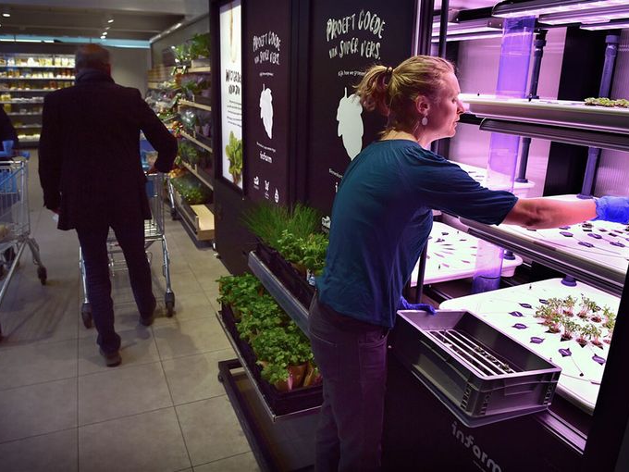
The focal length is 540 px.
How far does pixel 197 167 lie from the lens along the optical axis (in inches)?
267

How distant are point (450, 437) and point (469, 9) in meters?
1.66

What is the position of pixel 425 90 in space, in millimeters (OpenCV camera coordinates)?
(325, -425, 1577)

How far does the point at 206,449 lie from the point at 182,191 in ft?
15.1

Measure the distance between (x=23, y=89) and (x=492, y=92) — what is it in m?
15.9

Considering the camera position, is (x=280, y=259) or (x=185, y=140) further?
(x=185, y=140)

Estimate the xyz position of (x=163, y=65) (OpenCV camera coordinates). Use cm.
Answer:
(-320, -361, 1159)

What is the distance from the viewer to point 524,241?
67.3 inches

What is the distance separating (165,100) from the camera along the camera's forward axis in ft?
29.6

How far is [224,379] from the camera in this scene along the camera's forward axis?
10.9 feet

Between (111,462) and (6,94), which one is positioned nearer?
(111,462)

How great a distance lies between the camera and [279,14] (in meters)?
3.50

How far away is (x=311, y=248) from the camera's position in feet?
8.19

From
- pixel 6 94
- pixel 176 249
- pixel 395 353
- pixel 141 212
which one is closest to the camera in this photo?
pixel 395 353

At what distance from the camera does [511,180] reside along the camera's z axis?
83.2 inches

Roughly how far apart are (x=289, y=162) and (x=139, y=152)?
999mm

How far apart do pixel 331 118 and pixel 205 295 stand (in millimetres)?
2429

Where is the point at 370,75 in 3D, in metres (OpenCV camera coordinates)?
(0.18, -0.51, 1.74)

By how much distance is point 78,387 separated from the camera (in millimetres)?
3343

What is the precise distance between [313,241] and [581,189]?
4.05 feet

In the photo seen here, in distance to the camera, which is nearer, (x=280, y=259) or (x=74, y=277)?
(x=280, y=259)

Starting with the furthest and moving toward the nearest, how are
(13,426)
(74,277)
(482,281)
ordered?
(74,277) → (13,426) → (482,281)

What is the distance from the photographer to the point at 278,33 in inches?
139
